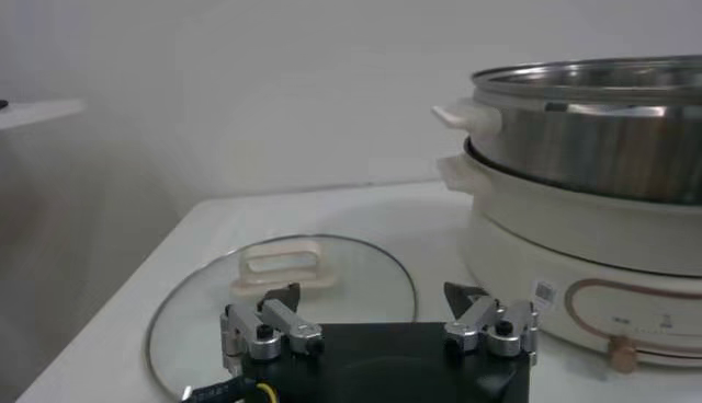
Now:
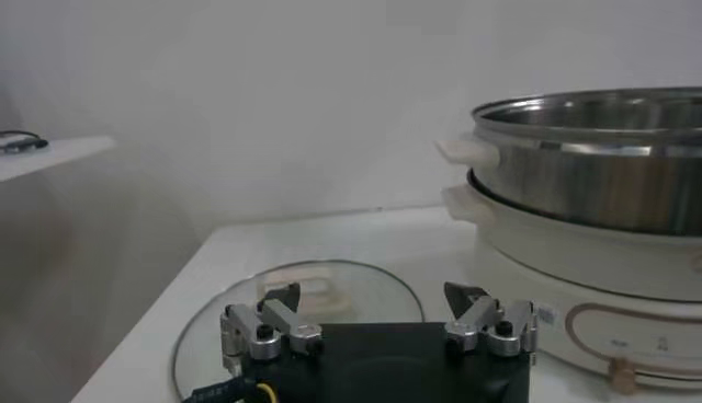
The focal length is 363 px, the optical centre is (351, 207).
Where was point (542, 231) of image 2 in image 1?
[544, 201]
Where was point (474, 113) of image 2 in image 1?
[474, 77]
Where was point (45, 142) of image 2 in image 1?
[5, 104]
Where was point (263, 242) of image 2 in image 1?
[248, 217]
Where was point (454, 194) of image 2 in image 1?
[450, 163]
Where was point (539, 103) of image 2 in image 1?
[542, 71]
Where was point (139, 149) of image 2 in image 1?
[116, 117]
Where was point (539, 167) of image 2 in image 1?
[543, 130]
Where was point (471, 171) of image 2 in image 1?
[468, 140]
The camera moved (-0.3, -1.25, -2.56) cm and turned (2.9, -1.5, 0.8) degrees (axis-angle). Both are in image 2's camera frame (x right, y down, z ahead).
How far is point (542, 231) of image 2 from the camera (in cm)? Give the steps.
Same point in image 1: (544, 201)
Lens distortion: small
Without the rotation = (544, 201) rotated by (-2.9, 1.5, -0.8) degrees = (556, 217)
Parallax in x = 556 − 542 = 14 px
Pixels from centre = 556 − 351 = 205 px
Depth = (focal length × move right − pixels from centre × move ahead) / parallax = (363 × (-0.3) − 205 × (-2.56)) / 14 = (-108.9 − (-524.8)) / 14 = 415.9 / 14 = 29.7 cm
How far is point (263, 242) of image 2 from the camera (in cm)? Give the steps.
Same point in image 1: (248, 217)
Lens distortion: small
Without the rotation = (248, 217) rotated by (-2.9, 1.5, -0.8) degrees = (258, 237)
Parallax in x = 258 − 263 = -5 px, too small to triangulate
Estimated depth ≈ 65.7 cm
